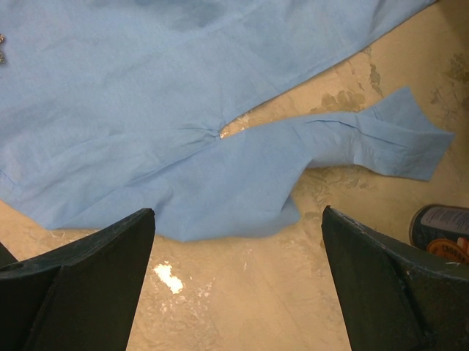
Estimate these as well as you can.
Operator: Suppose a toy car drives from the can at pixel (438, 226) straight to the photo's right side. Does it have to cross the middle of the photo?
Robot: no
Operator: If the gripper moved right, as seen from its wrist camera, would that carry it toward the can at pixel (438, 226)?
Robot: yes
